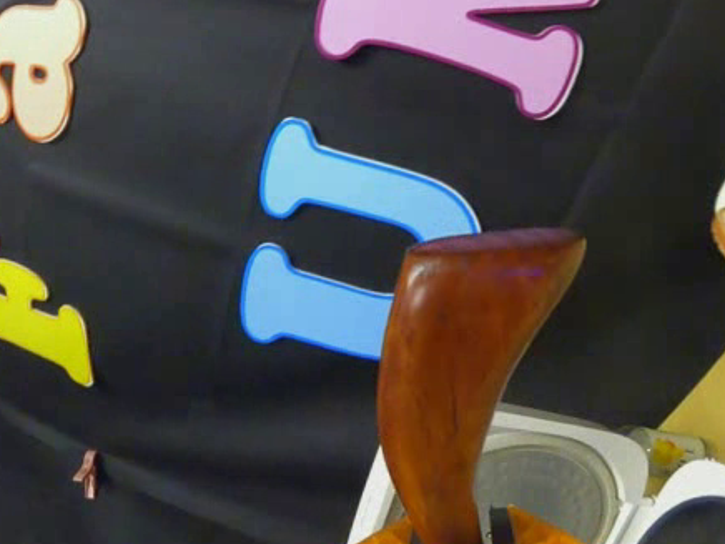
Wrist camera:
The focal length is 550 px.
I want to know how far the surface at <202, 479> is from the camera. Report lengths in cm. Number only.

77.7

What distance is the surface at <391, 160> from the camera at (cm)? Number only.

60.2

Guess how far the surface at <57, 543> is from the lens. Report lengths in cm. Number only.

80.7

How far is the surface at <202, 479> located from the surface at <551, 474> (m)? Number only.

0.618

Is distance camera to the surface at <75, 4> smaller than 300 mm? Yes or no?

no

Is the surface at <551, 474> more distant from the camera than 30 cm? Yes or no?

yes

